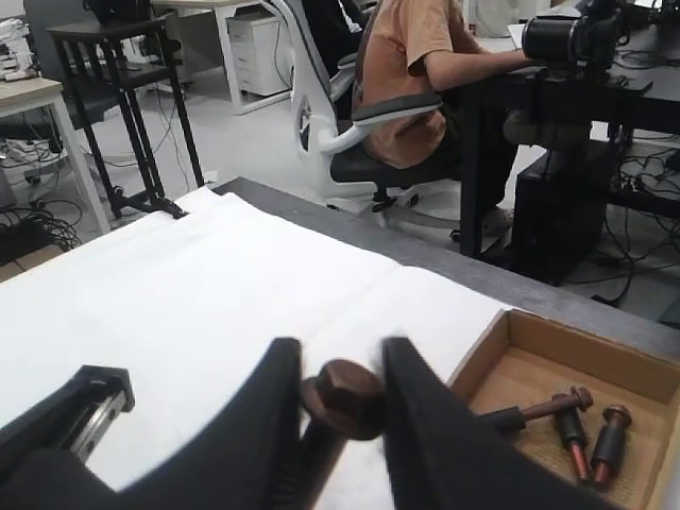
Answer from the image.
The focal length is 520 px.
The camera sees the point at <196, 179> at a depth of 244.9 cm.
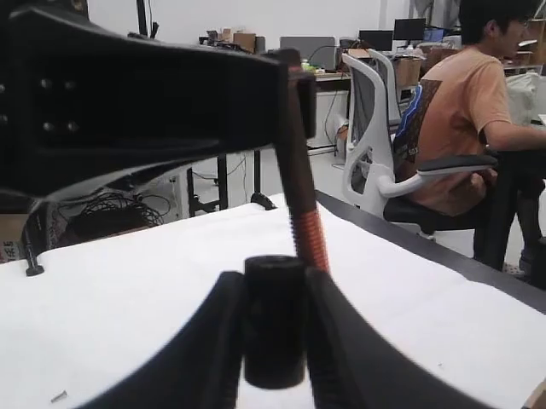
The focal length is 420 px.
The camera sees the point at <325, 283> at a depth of 10.7 cm.
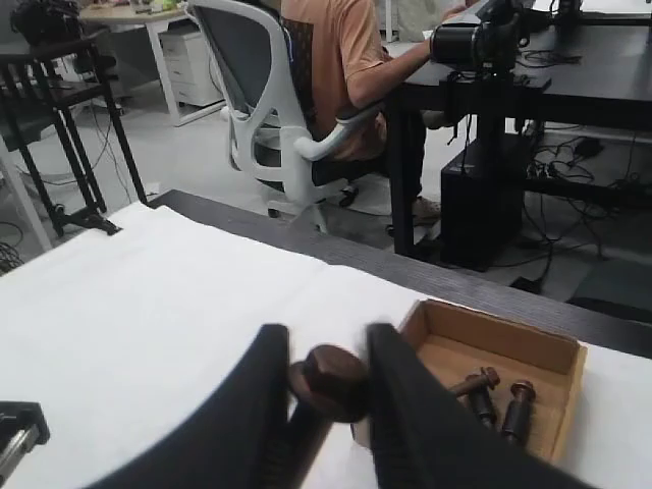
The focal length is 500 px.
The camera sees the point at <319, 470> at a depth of 40.8 cm.
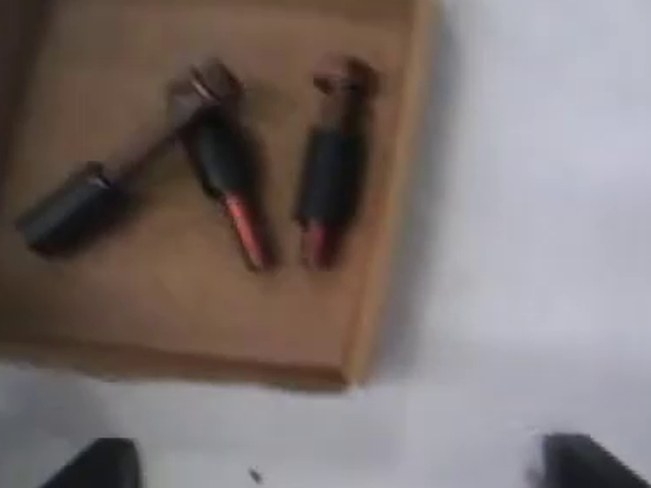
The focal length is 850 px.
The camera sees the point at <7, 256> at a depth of 30.8 cm.
